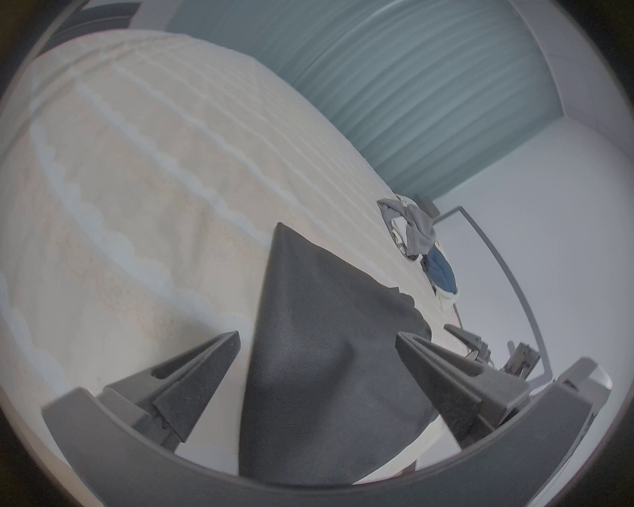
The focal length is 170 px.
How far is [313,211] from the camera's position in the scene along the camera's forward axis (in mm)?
223

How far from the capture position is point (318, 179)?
0.941ft

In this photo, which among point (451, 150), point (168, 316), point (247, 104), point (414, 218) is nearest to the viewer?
point (168, 316)

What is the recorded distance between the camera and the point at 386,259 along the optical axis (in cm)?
34.7

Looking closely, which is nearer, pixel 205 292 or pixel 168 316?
pixel 168 316

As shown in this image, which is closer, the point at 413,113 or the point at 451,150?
the point at 413,113

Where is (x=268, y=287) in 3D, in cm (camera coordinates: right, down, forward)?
(-3.4, 2.5, 12.1)

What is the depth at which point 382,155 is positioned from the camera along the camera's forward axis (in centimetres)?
132.9

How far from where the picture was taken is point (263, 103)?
299 millimetres

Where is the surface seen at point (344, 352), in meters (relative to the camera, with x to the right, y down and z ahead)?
(0.025, 0.084, 0.133)

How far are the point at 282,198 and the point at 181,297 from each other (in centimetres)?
14.5

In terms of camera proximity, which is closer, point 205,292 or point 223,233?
point 205,292

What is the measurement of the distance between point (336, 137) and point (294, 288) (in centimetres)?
83.9

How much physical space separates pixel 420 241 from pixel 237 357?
0.52m

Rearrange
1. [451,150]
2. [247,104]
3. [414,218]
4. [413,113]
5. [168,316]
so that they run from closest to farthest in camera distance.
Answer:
1. [168,316]
2. [247,104]
3. [414,218]
4. [413,113]
5. [451,150]

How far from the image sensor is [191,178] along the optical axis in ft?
0.38

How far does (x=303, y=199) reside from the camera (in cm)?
21.9

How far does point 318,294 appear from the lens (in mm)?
147

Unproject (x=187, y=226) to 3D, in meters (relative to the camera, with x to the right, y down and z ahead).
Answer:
(-0.087, -0.019, 0.099)

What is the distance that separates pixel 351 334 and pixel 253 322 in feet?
0.30

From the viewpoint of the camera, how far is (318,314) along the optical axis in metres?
0.14

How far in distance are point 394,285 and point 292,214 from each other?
23.8cm

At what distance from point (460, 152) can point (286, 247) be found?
192.2 centimetres
